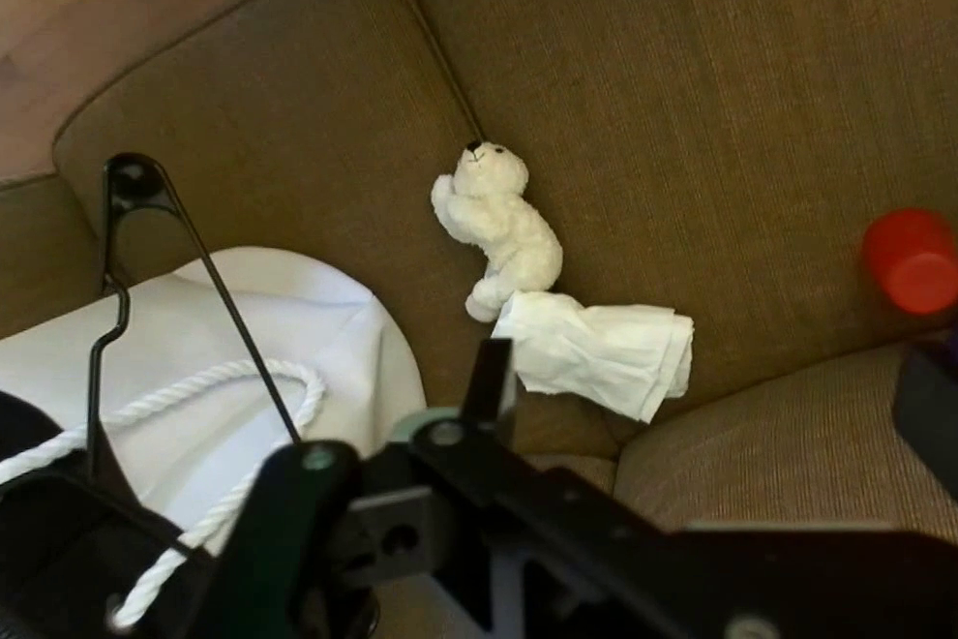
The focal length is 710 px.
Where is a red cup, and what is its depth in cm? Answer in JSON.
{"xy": [909, 253], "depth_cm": 56.8}
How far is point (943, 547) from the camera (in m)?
0.092
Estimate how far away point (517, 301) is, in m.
0.710
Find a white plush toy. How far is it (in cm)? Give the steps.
Location: (483, 211)
Edges: (460, 157), (519, 290)
Size in pixels = √((519 − 460)² + (290 − 157)²) = 145 px
Physical size ≈ 14.4 cm
Depth = focal length × physical size / size in pixels = 710 × 14.4 / 145 = 70.5 cm
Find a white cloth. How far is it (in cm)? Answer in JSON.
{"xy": [608, 354], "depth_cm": 71.2}
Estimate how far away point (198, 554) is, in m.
0.513
